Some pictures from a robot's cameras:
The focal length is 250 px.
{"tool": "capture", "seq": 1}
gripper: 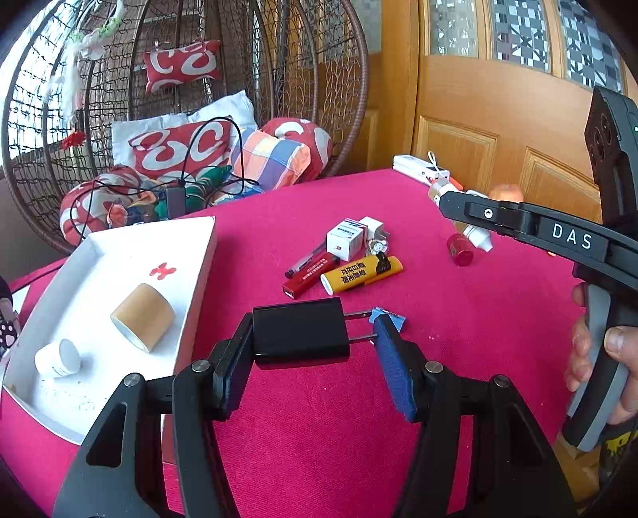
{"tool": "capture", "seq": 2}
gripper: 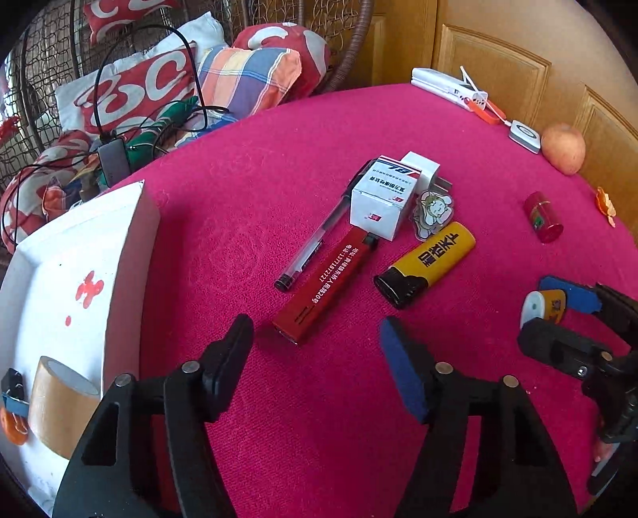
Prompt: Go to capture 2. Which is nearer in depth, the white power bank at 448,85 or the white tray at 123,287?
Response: white tray

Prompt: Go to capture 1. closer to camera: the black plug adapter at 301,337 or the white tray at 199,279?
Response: black plug adapter

